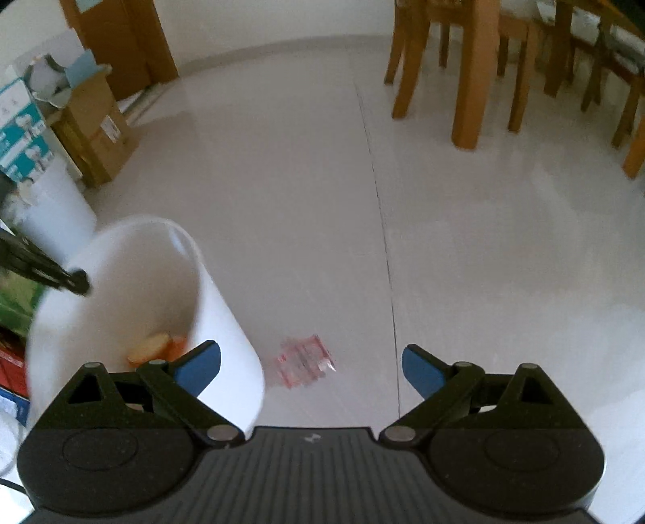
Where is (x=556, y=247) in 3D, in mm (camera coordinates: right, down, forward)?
(547, -62, 507)

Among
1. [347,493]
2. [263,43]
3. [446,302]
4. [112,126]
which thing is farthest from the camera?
[263,43]

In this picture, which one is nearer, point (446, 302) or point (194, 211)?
point (446, 302)

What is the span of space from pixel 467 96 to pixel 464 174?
207 mm

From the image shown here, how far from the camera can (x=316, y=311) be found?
0.508m

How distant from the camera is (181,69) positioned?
1.540 m

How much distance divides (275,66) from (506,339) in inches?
60.95

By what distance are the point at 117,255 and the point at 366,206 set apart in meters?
0.489

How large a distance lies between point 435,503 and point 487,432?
0.93 inches

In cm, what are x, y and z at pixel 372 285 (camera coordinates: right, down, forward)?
(10.7, 1.8, 52.2)

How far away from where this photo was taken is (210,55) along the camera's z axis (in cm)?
148.9

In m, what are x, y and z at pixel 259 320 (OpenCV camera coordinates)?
(-0.089, 0.078, 0.513)

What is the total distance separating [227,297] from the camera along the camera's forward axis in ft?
1.797

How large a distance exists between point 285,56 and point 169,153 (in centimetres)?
99.8

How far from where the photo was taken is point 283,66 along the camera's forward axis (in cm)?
125.8

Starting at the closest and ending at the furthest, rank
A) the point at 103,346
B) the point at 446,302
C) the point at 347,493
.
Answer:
1. the point at 347,493
2. the point at 103,346
3. the point at 446,302

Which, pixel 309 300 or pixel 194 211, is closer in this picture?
pixel 309 300

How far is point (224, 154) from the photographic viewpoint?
824mm

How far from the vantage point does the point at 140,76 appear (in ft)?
4.630

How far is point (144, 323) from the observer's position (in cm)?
40.5

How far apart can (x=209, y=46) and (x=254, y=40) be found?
0.302 metres

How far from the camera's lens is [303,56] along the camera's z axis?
4.367 feet

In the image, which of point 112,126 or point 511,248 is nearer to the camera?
point 511,248
